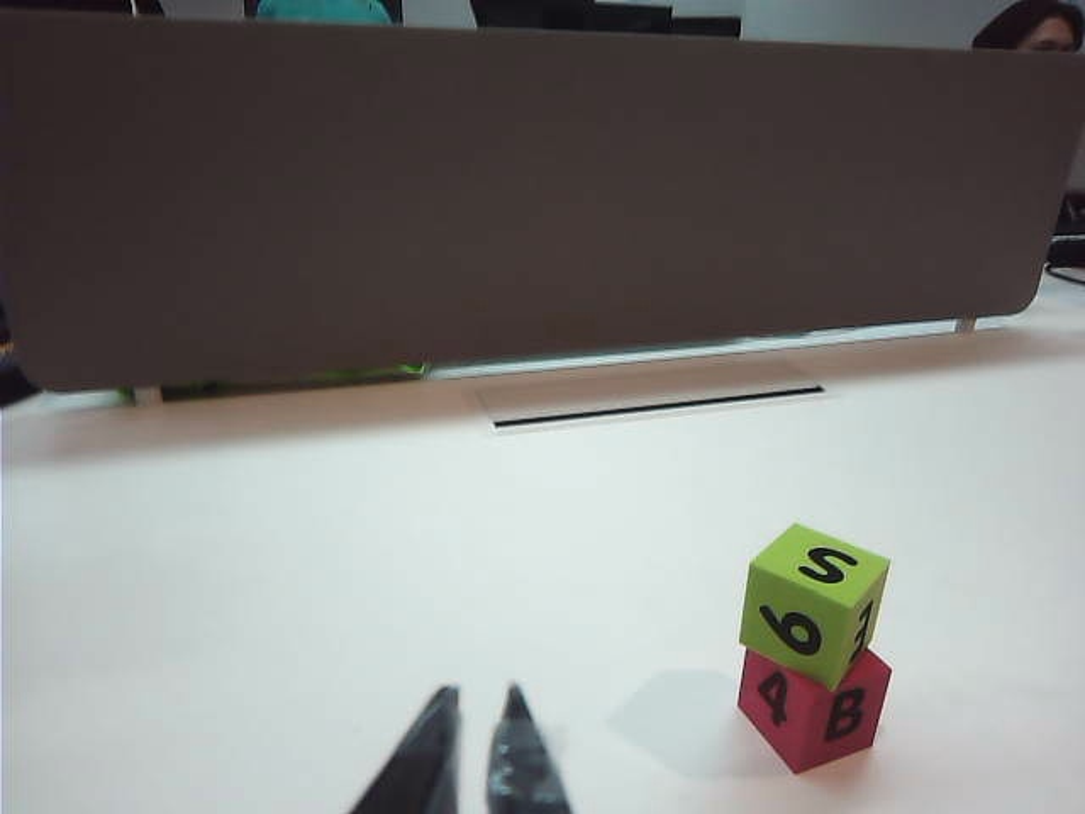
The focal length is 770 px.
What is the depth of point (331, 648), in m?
0.459
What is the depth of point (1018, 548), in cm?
57.2
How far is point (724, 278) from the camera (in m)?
0.894
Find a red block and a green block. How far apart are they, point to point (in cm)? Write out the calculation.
Red block: pixel (812, 709), depth: about 36.9 cm
Green block: pixel (812, 602), depth: about 36.0 cm
Difference in the image plane: about 5.3 cm
Depth difference = 36.9 - 36.0 = 0.9 cm
Straight-line distance = sqrt(difference in the image plane^2 + depth difference^2) = sqrt(5.3^2 + 0.9^2) = 5.4 cm
